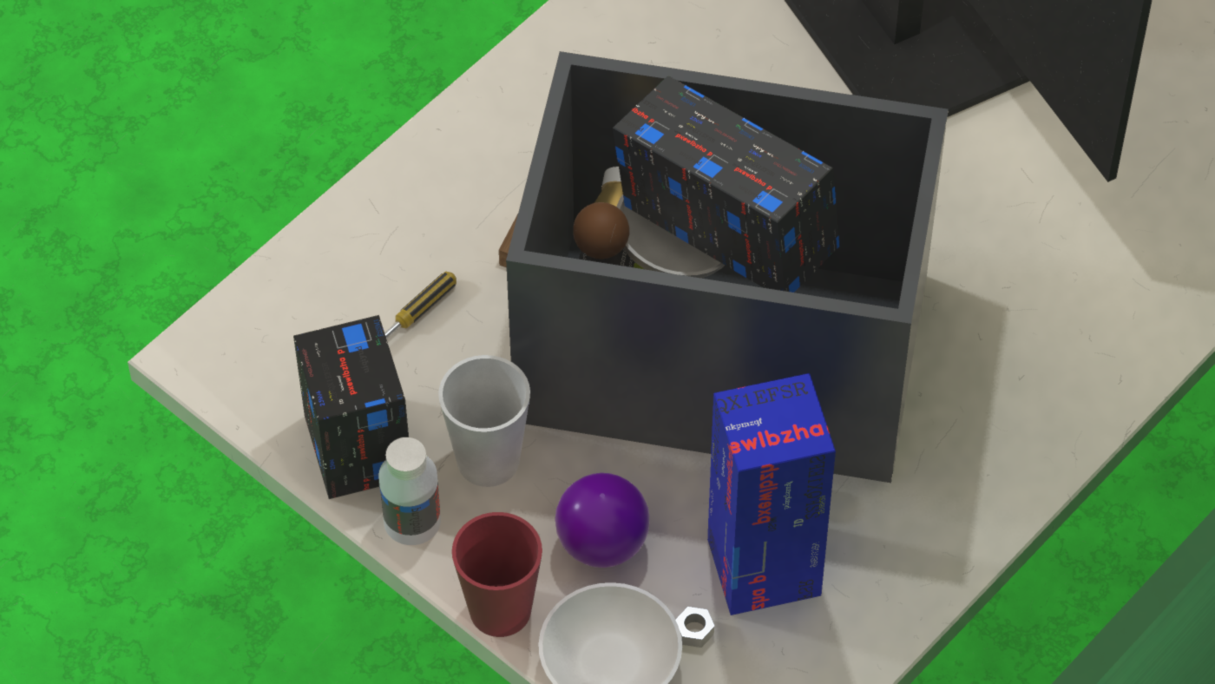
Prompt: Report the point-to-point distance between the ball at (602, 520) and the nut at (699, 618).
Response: Roughly 0.11 metres

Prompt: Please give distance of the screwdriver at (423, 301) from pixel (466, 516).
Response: Roughly 0.20 metres

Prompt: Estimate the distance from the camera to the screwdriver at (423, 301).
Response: Roughly 2.75 metres

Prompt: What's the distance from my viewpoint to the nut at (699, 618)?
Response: Roughly 2.60 metres

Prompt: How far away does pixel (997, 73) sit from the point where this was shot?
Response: Roughly 2.89 metres

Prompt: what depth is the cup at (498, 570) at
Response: Roughly 2.61 metres

